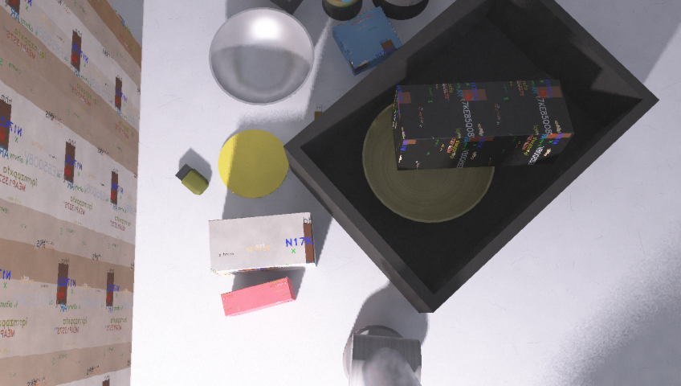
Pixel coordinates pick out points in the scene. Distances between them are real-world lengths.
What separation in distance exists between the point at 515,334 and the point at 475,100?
1.029 ft

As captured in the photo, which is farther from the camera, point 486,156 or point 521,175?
point 521,175

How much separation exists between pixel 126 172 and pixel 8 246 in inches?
21.13

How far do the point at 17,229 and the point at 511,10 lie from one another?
807 millimetres

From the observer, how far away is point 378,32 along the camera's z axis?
2.721 feet

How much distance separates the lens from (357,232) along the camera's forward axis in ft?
2.291

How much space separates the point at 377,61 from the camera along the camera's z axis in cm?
83.4

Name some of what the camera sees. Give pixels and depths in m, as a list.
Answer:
- plug (193,179): 0.796 m
- box (258,297): 0.712 m

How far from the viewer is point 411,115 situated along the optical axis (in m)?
0.689

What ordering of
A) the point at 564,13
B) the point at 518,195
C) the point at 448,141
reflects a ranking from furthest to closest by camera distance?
the point at 518,195
the point at 564,13
the point at 448,141

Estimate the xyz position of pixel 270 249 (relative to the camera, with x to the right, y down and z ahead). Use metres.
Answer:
(-0.086, 0.069, 0.718)

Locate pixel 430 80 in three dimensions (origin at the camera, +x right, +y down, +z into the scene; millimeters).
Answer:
(130, -161, 840)

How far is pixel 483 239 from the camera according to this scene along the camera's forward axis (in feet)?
2.598

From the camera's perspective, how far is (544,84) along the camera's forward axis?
712 mm

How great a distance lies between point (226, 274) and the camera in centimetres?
76.2

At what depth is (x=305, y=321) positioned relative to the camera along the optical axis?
77.3 centimetres

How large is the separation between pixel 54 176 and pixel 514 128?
79.8cm

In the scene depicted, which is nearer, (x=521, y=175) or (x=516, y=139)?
(x=516, y=139)
